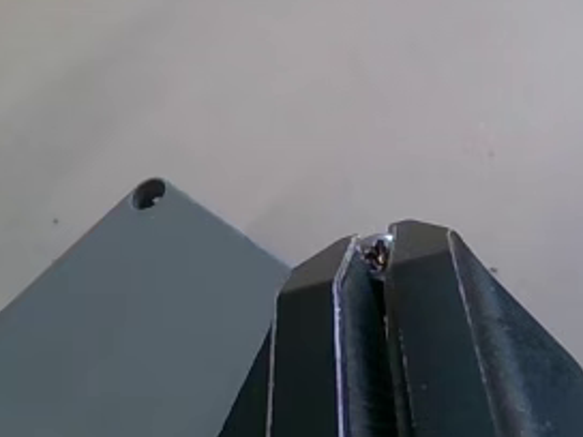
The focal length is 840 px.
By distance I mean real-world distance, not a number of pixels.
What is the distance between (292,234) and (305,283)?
0.403ft

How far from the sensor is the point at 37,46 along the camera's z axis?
0.32 m

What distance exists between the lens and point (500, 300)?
74mm

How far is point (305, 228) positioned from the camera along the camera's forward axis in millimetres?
208

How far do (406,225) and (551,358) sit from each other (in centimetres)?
2.5

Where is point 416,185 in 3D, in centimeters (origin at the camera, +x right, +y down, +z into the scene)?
(3.2, -0.8, 21.0)

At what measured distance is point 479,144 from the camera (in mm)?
215

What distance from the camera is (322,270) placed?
3.44 inches

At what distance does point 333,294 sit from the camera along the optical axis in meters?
0.08

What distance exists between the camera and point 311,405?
0.225ft

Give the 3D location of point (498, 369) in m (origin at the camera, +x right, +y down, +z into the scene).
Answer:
(0.016, 0.012, 0.065)

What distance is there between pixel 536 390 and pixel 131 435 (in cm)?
7.1

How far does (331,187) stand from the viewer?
216 millimetres

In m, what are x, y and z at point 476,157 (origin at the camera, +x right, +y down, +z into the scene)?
(0.047, -0.016, 0.212)

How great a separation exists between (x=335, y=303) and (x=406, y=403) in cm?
1.4

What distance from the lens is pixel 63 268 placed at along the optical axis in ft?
0.47
